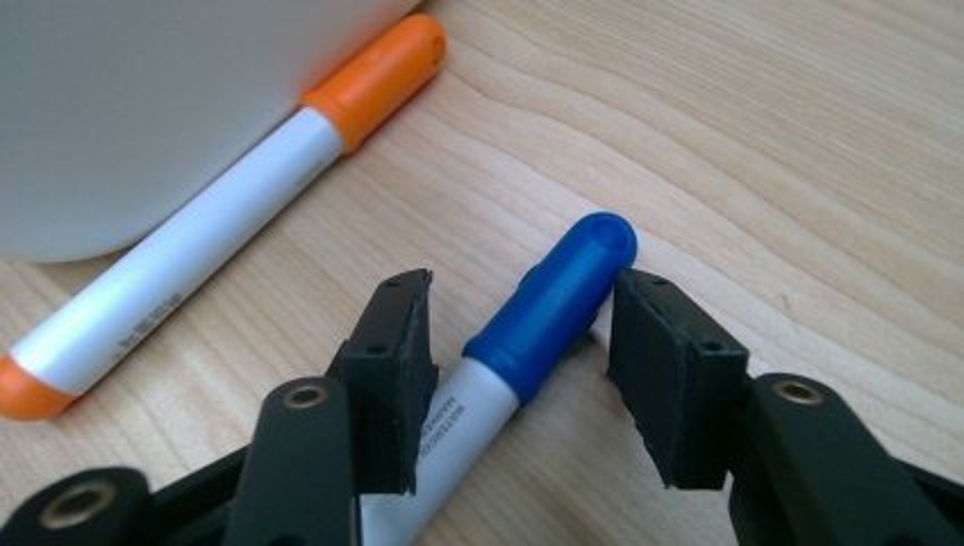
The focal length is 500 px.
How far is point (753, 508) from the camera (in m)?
0.063
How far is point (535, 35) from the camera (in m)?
0.157
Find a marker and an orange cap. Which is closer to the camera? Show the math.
Marker: pixel (64, 356), depth ≈ 9.6 cm
Orange cap: pixel (383, 76), depth ≈ 13.0 cm
Compare the depths: 9.6 < 13.0
Closer: marker
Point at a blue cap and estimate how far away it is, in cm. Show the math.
Pixel: (546, 315)
Edge pixels: (497, 373), (622, 219)
Apparent size = √((622 − 497)² + (373 − 219)²) = 198 px
Actual size ≈ 3.9 cm
Distance from the camera = focal length × actual size / apparent size = 500 × 3.9 / 198 = 9.8 cm
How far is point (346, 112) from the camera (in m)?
0.124
